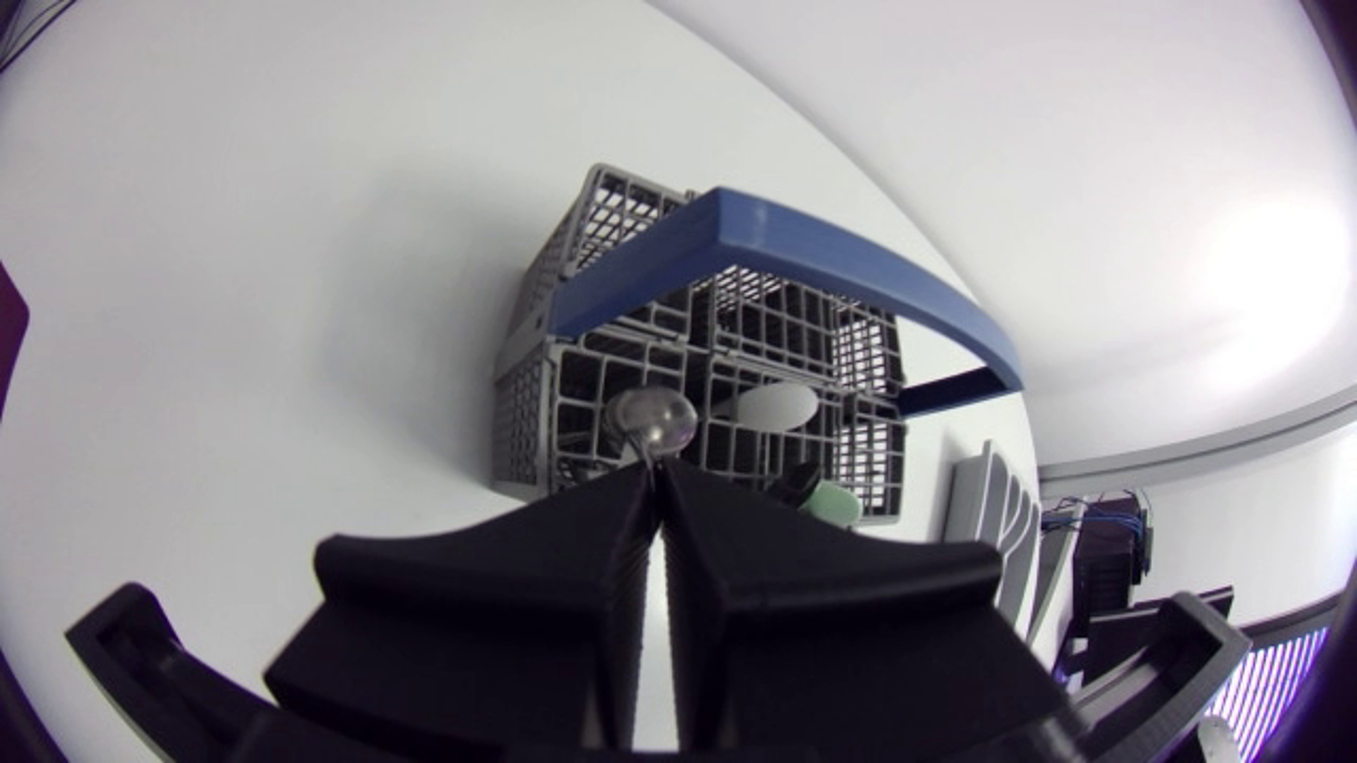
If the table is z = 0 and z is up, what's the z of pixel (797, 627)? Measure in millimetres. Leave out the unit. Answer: 249
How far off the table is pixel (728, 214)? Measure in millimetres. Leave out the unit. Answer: 206
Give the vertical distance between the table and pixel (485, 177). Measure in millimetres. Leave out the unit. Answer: 0
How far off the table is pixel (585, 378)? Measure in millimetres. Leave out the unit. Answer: 113
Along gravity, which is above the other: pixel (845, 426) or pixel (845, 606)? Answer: pixel (845, 606)
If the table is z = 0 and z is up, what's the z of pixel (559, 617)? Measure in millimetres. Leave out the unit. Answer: 239
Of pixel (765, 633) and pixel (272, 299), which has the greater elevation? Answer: pixel (765, 633)
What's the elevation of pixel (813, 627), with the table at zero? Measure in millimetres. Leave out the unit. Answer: 249
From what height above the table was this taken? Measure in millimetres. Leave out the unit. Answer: 280
